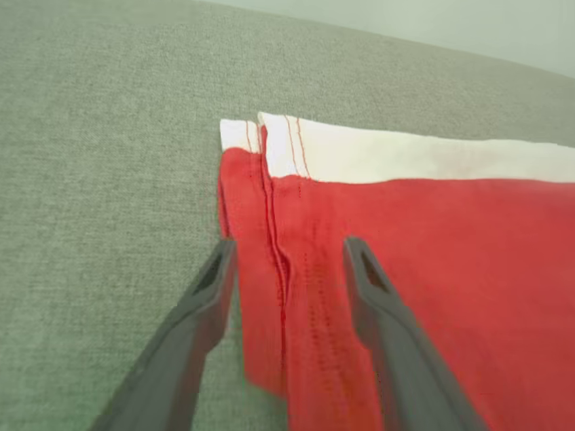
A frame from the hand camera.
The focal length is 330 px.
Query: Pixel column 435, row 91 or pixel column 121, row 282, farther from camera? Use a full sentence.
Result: Of pixel column 435, row 91 and pixel column 121, row 282, the camera is farther from pixel column 435, row 91.
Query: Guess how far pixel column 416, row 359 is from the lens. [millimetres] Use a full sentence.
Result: The camera sees pixel column 416, row 359 at a depth of 64 mm.
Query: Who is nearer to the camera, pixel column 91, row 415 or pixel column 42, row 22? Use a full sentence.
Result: Weighing pixel column 91, row 415 against pixel column 42, row 22 for camera distance, the nearer is pixel column 91, row 415.
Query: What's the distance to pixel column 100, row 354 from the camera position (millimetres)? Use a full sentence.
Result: The distance from the camera to pixel column 100, row 354 comes out to 96 mm.
